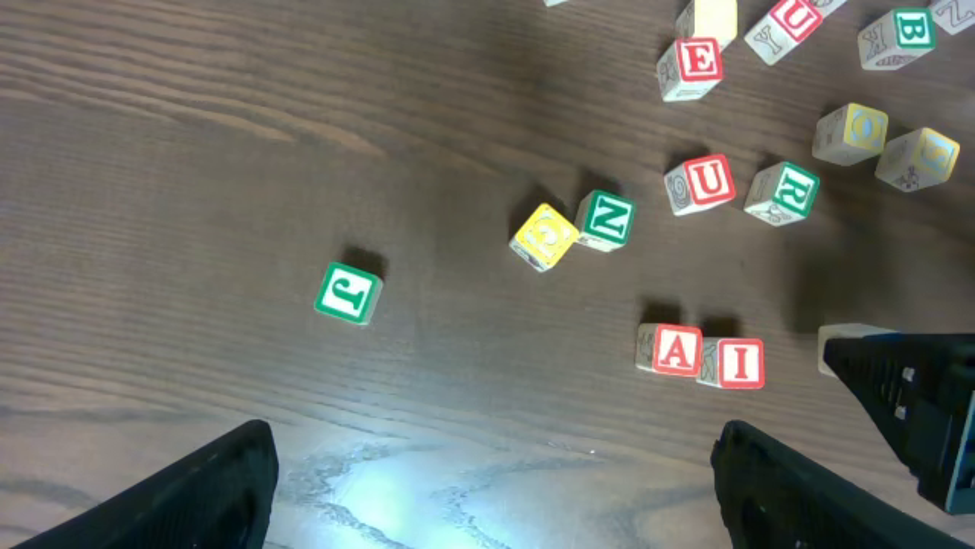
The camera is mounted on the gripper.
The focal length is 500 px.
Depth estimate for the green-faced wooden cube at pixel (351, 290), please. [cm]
The green-faced wooden cube at pixel (351, 290) has a depth from the camera of 29.0 centimetres.
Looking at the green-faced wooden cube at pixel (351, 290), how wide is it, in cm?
To fit around the green-faced wooden cube at pixel (351, 290), the fingers should spread 3.3 centimetres.
